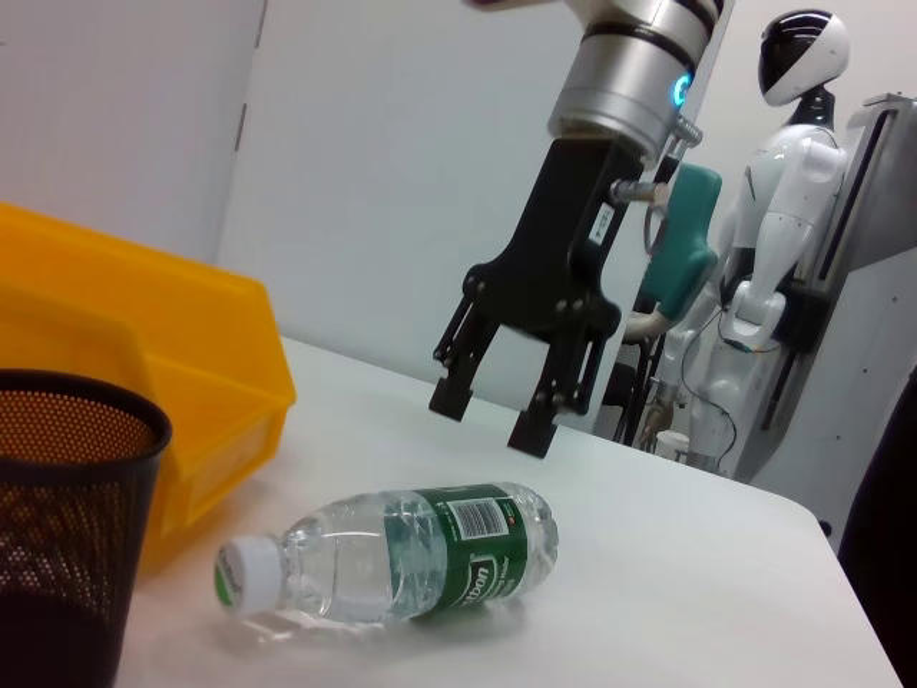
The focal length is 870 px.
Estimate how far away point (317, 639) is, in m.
0.392
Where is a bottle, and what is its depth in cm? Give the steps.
Position in the image: (383, 555)
Endpoints: (378, 494), (393, 617)
Size in pixels = sqrt((393 - 378)^2 + (617 - 494)^2) = 124 px
Real size: about 5.7 cm
Distance = focal length * real size / size in pixels = 870 * 5.7 / 124 = 40.0 cm
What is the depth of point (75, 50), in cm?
56.7
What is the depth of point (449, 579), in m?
0.411
